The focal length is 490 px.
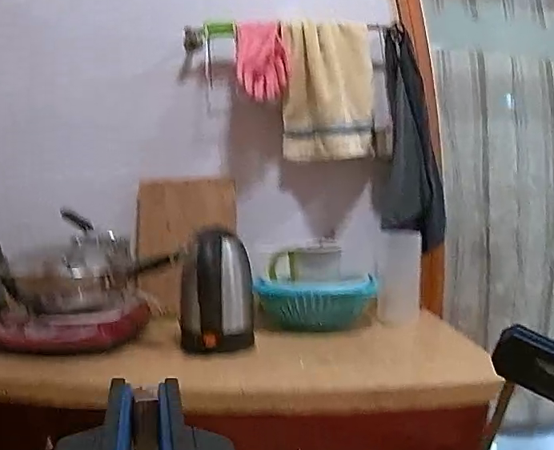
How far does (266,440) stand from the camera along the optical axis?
0.737 m

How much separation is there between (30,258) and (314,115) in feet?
2.443

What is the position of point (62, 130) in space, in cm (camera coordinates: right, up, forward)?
(-59.3, 27.8, 128.4)

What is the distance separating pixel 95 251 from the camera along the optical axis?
0.944 meters

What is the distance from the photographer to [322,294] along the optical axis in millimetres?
1010

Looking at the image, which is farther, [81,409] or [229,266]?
[229,266]

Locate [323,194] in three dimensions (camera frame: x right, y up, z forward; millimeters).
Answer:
(123, 82, 1305)

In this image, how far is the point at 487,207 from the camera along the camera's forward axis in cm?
160.9

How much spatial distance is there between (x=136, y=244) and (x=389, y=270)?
0.655 m

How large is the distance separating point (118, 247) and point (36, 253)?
0.584 ft

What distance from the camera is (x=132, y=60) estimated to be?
50.54 inches

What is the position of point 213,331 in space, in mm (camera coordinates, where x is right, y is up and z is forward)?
(-114, -195, 881)

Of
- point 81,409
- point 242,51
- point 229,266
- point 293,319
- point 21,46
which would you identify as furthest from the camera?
point 21,46

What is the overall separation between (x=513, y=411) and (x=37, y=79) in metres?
1.971

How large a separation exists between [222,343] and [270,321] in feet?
0.946

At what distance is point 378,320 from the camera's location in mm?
1164

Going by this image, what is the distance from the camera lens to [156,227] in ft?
4.127

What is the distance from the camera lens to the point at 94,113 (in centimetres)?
128.5

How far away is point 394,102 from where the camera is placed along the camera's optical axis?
1231 millimetres

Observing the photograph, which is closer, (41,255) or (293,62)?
(41,255)

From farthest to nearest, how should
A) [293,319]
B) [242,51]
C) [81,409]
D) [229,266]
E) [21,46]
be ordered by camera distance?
1. [21,46]
2. [242,51]
3. [293,319]
4. [229,266]
5. [81,409]

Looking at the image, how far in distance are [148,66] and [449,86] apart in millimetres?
995

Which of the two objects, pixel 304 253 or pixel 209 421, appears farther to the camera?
pixel 304 253
